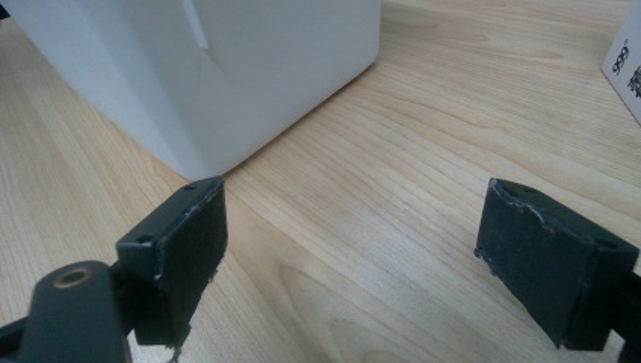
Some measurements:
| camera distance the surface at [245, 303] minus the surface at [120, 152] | -7.4 cm |
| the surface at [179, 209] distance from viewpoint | 7.7 cm |
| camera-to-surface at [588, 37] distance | 22.6 cm |
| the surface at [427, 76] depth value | 21.7 cm |
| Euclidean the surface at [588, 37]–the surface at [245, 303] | 27.9 cm |
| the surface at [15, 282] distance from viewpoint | 14.6 cm |
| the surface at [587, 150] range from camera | 15.8 cm |
